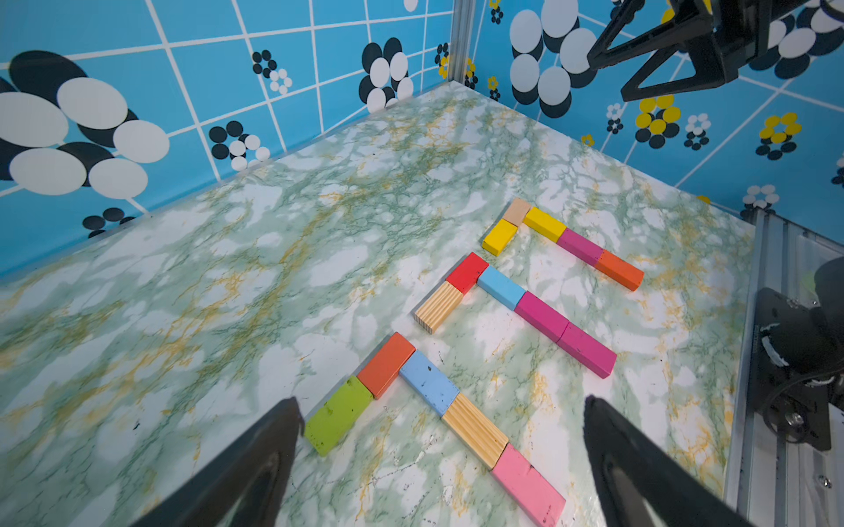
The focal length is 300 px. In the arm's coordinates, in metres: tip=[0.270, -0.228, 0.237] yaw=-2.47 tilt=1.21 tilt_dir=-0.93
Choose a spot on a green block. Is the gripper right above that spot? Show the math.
Green block: at (337, 422)
Where the gripper would land: (415, 491)
Offset right in the picture ~ -0.075 m
Offset up in the picture ~ 0.046 m
Picture right, in the arm's axes = (cos(yaw), sin(yaw)) = (cos(-2.47), sin(-2.47)) = (-0.783, -0.622)
Picture up, in the arm's axes = (-sin(yaw), cos(yaw)) = (0.622, -0.783)
Move = offset right * picture right + offset up * picture up = -0.075 * (-0.783, -0.622) + 0.046 * (0.622, -0.783) = (0.087, 0.011) m
Goal = tip + move = (0.270, -0.228) + (0.087, 0.011) = (0.357, -0.217) m
Distance to move = sqrt(0.087**2 + 0.011**2) = 0.088 m
Lined up (within 0.02 m)? 0.088 >= 0.02, so no
